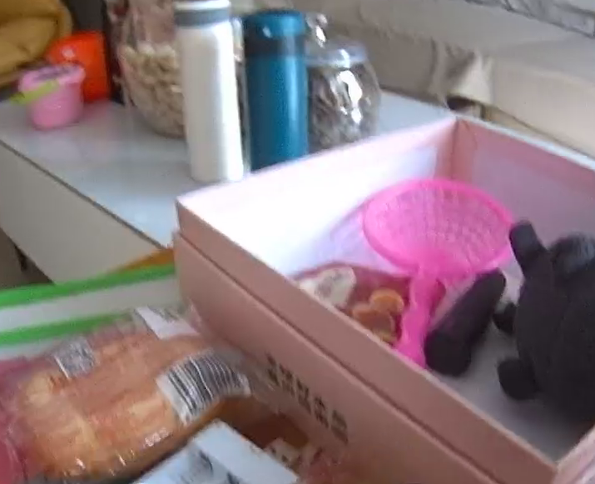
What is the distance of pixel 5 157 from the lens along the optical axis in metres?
0.99

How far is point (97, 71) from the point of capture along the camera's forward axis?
3.472ft

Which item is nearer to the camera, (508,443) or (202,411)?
(508,443)

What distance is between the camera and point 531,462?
5.58 inches

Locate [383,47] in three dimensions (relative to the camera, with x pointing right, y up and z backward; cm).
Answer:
(23.2, 53.3, -163.4)

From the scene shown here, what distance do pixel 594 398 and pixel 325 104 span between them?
0.61 m

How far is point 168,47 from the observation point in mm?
850

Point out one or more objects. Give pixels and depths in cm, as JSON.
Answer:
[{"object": "pink toy strainer", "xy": [437, 226], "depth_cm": 32.9}, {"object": "snack packet", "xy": [374, 301], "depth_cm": 28.5}, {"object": "black plush toy", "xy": [591, 321], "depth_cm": 20.2}, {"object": "white coffee table", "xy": [75, 172], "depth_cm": 82.4}, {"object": "pink box", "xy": [441, 430], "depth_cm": 16.7}]

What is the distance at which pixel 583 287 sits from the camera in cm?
21.0

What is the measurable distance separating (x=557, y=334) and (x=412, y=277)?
0.10 metres

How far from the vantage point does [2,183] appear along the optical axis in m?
1.07

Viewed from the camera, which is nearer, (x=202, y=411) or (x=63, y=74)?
(x=202, y=411)

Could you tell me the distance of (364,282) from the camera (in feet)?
0.98

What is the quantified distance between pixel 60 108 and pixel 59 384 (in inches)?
34.72

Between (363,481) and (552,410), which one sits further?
(552,410)

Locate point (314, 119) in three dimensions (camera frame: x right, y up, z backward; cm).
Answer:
(2.2, 15.2, -76.1)

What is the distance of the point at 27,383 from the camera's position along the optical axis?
214 mm

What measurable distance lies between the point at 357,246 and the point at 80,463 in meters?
0.20
